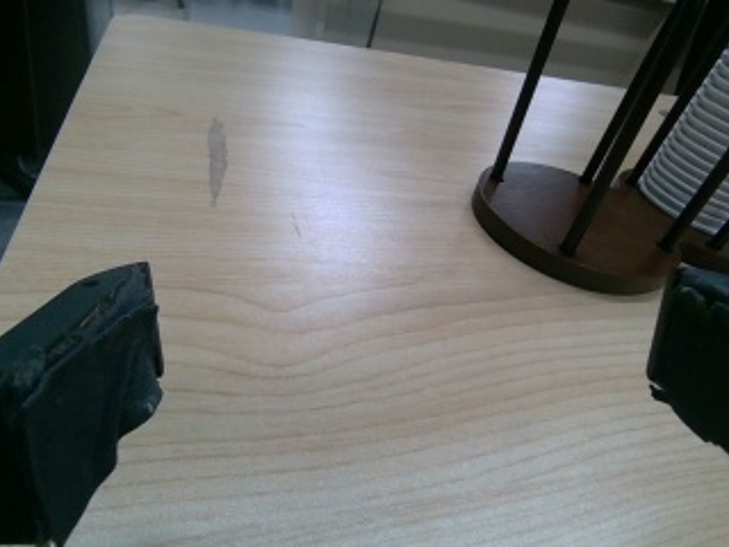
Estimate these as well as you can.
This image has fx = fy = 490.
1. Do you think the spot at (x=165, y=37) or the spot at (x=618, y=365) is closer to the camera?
spot at (x=618, y=365)
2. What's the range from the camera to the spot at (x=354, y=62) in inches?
16.7
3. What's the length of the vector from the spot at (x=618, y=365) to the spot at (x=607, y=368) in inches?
0.3
